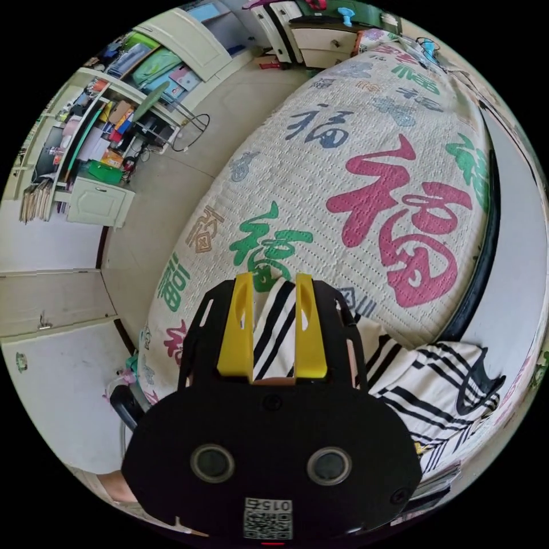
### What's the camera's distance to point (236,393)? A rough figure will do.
5 centimeters

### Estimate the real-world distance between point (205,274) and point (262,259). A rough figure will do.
10 centimeters

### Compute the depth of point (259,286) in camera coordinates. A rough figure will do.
20 centimeters

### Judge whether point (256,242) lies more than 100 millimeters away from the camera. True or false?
True

